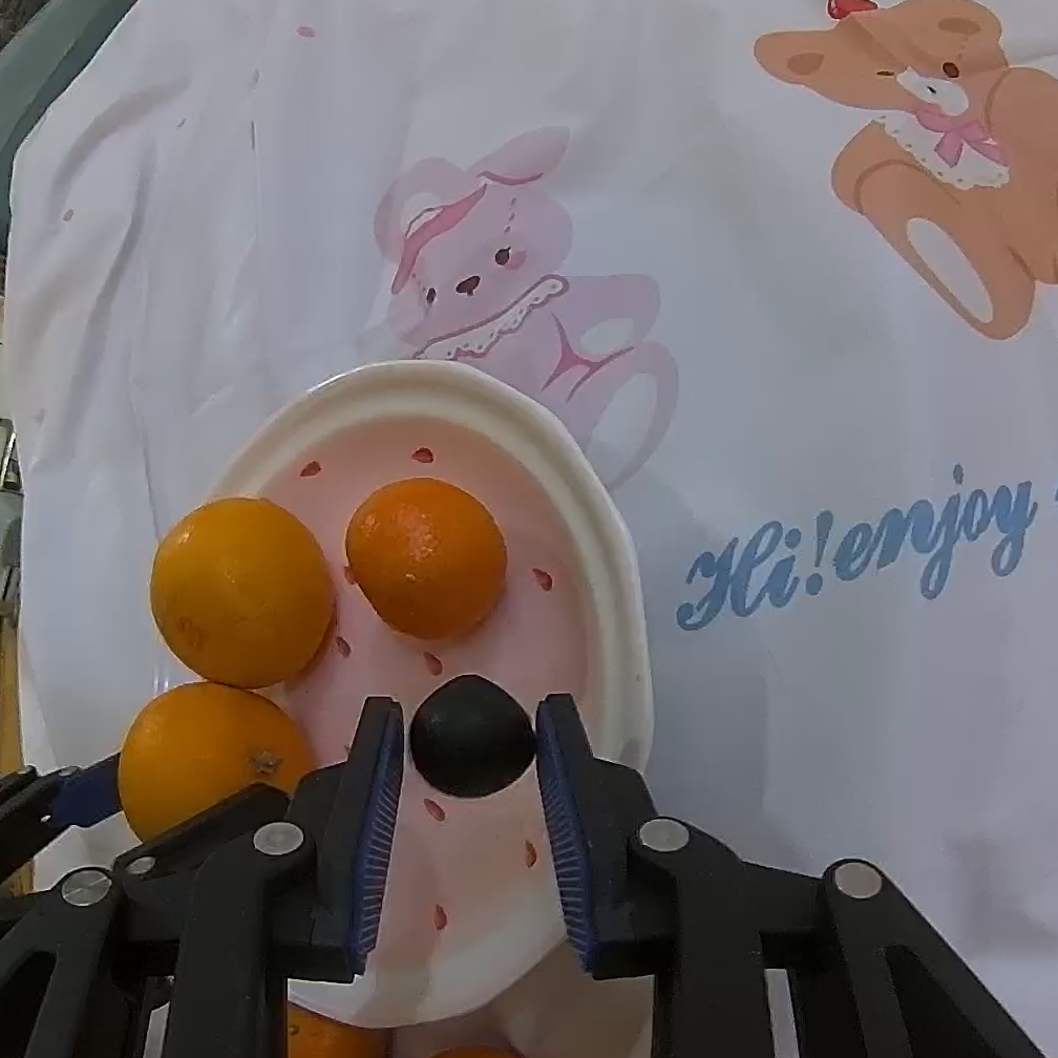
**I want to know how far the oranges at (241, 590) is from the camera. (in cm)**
18.0

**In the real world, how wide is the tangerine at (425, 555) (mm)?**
45

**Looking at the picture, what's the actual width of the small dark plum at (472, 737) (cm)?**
2.4

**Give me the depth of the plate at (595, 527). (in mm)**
144

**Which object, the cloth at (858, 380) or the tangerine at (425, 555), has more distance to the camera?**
tangerine

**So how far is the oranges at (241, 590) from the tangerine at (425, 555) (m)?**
0.061

